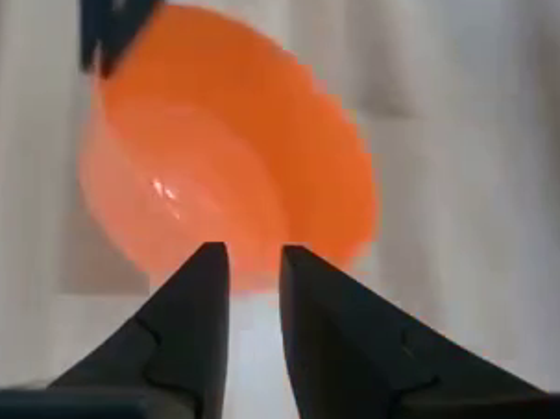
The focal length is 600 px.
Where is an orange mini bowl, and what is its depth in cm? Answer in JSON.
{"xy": [224, 159], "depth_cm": 22.9}
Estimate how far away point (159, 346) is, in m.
0.067
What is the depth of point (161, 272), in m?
0.206
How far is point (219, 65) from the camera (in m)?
0.227
